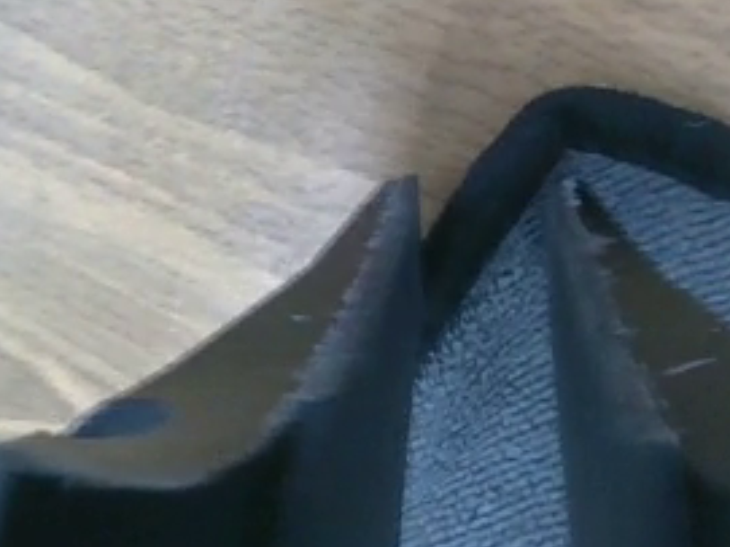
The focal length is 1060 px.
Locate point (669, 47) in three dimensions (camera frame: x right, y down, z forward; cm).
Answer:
(4.2, -3.2, 13.8)

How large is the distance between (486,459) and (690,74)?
0.219ft

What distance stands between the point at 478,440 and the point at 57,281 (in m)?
0.071

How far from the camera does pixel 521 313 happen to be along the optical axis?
0.504 ft

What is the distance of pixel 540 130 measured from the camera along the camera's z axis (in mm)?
143

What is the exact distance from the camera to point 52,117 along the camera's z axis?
6.42 inches

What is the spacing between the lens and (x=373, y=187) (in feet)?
0.506

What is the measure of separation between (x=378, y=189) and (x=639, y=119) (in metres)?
0.038

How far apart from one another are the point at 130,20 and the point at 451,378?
0.071 meters

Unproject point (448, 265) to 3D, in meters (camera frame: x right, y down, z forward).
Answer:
(0.012, -0.002, 0.152)

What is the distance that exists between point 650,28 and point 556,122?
18mm

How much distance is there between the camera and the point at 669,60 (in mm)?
138

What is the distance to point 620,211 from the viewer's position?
0.481ft

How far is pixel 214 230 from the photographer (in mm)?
163

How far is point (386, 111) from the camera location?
150 mm

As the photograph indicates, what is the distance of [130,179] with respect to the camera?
6.41 inches

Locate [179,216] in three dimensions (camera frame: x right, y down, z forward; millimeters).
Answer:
(-28, -10, 163)
